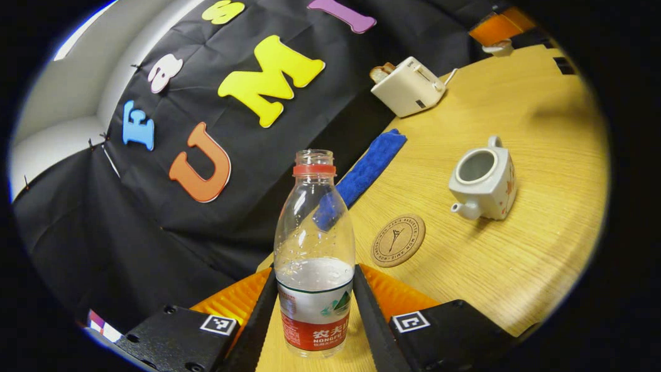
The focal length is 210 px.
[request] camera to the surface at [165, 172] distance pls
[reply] Roughly 61.9 cm.
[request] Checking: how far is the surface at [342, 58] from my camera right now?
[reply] Close to 56.2 cm.
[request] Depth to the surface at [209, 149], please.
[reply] Estimated at 61.9 cm.
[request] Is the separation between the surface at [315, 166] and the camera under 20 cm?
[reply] Yes.
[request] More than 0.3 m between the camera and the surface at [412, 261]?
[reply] No.
